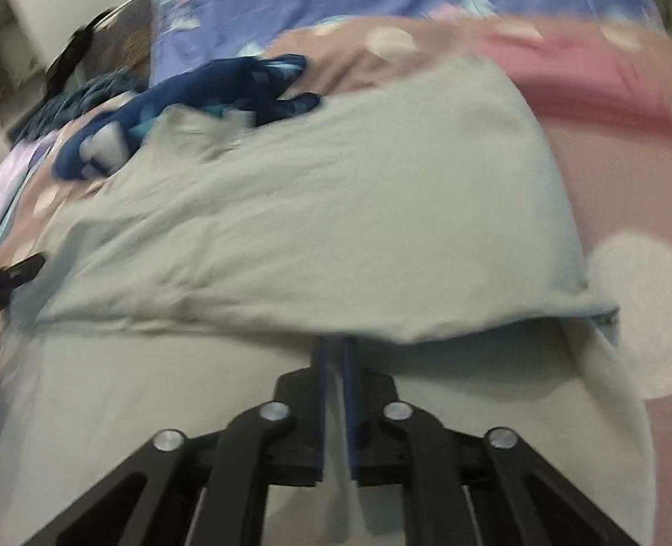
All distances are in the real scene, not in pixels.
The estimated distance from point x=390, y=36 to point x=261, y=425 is 49.2 centimetres.
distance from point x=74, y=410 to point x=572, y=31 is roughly 70.7 centimetres
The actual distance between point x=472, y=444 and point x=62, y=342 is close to 25.8 centimetres.
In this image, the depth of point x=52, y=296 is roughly 20.9 centimetres.
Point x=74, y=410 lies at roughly 14.1 centimetres from the camera.
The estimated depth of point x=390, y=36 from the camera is 38.8 centimetres.
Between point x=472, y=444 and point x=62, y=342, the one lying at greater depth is point x=62, y=342.
